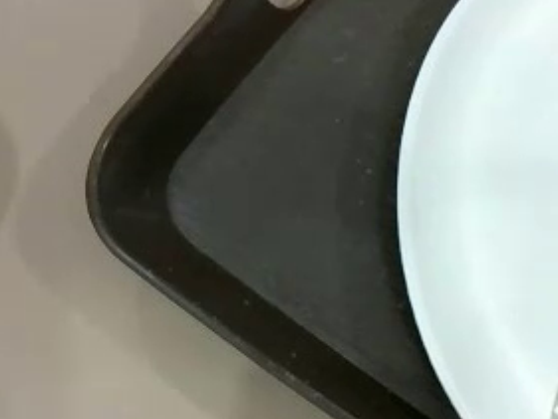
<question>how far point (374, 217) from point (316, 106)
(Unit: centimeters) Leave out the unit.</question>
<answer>4.4</answer>
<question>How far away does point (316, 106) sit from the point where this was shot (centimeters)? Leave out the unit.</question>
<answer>25.3</answer>
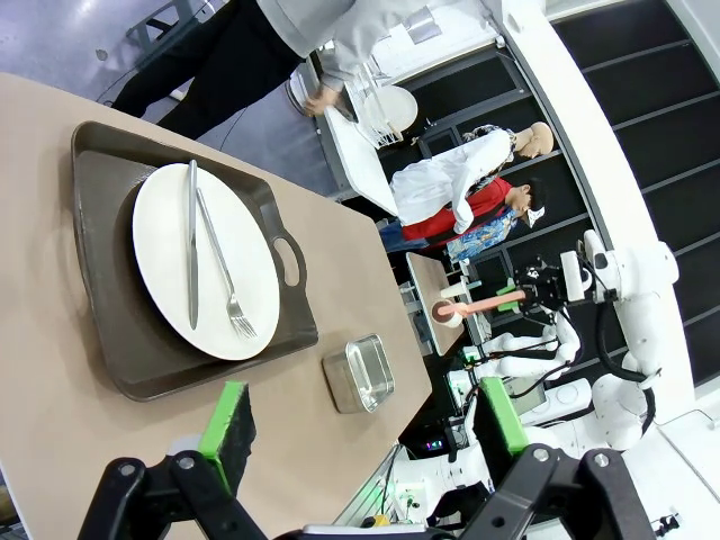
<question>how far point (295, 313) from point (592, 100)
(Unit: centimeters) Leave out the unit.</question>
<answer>444.1</answer>
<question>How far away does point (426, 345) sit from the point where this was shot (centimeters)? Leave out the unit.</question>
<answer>224.8</answer>
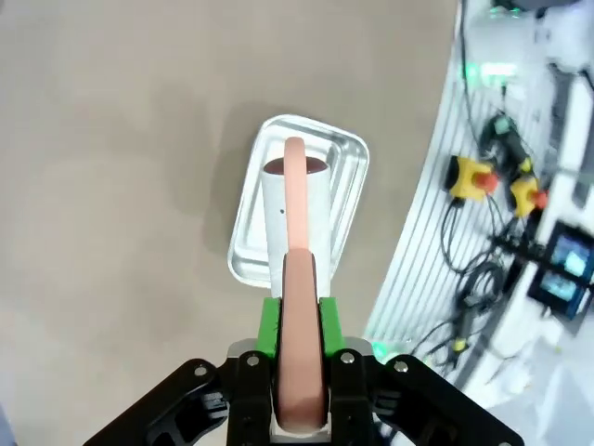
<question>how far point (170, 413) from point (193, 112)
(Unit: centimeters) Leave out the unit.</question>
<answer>32.0</answer>
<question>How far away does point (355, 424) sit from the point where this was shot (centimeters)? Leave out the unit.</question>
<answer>7.7</answer>
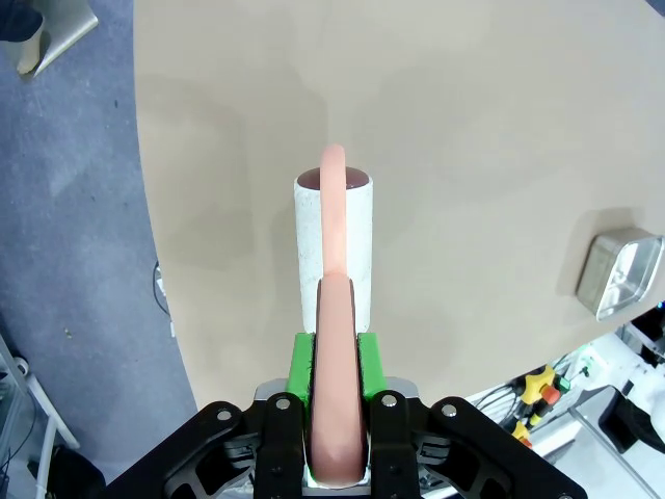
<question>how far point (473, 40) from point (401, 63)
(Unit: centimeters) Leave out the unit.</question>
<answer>7.6</answer>
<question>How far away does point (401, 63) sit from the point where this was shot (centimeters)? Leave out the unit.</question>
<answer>26.6</answer>
